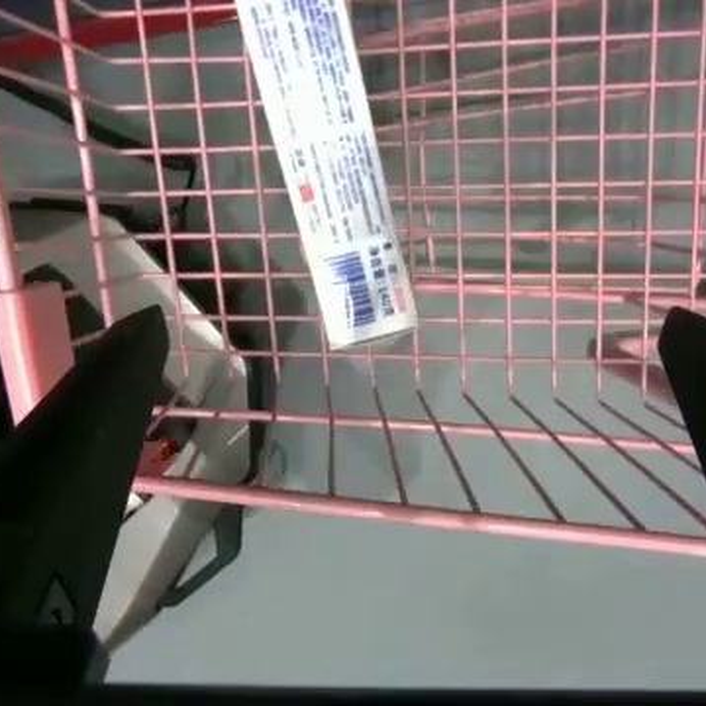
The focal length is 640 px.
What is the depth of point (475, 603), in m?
1.053
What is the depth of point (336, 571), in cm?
107.3
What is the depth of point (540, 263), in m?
0.902
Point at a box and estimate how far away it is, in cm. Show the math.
Pixel: (322, 167)
Edges: (282, 176), (378, 154)
Size in pixels = sqrt((378 - 282)^2 + (176 - 154)^2) = 98 px
Physical size: about 4.0 cm
Depth = focal length * physical size / size in pixels = 640 * 4.0 / 98 = 26.1 cm
